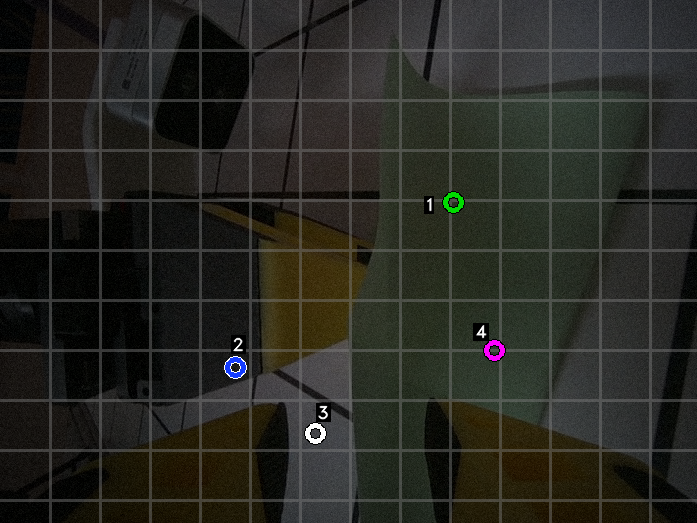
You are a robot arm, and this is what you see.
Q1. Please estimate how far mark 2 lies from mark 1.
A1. 9.5cm

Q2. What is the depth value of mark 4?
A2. 14.4cm

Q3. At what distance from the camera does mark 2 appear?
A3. 11.5cm

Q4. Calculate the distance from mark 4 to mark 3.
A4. 10.9cm

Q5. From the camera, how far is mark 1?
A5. 15.7cm

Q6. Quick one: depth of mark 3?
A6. 21.1cm

